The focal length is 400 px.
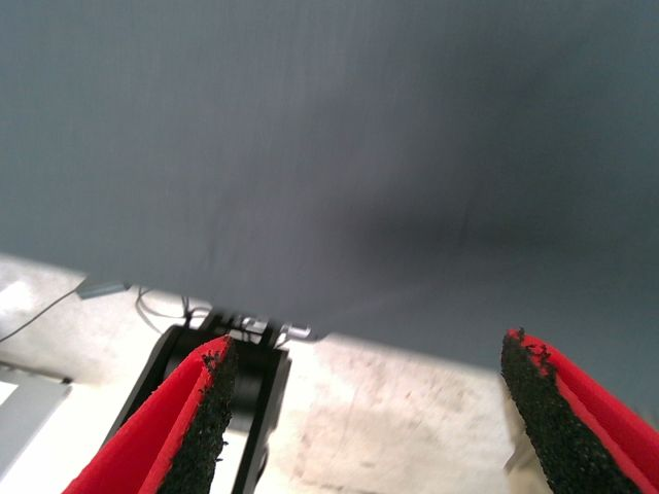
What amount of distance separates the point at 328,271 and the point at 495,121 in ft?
0.35

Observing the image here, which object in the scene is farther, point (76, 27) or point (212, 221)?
point (212, 221)

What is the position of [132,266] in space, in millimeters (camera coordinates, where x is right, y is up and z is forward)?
(-116, -14, 224)

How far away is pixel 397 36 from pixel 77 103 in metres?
0.14

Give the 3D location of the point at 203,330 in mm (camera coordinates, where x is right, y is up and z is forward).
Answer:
(-182, -123, 541)

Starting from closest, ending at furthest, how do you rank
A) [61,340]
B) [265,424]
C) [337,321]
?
[337,321] < [265,424] < [61,340]

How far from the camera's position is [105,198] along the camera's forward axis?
0.661ft

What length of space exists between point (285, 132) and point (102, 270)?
14.2 cm

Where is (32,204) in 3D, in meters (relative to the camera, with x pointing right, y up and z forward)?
(-0.162, 0.020, 0.209)

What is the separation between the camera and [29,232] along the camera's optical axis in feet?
0.72

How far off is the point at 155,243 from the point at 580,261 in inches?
8.58

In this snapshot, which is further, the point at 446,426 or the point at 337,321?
the point at 446,426

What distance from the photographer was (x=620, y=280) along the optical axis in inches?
7.65

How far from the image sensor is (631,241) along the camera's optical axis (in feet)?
0.60

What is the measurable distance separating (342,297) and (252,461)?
1.055ft

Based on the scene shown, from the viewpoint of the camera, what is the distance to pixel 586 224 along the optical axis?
0.590 feet

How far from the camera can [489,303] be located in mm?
211

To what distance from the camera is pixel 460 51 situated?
5.79 inches

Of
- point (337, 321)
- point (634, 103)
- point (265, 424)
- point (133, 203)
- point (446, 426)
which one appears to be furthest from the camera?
point (446, 426)

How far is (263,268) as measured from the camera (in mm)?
215

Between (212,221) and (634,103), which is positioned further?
(212,221)

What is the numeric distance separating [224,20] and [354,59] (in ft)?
0.17

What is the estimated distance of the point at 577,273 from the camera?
0.20 m
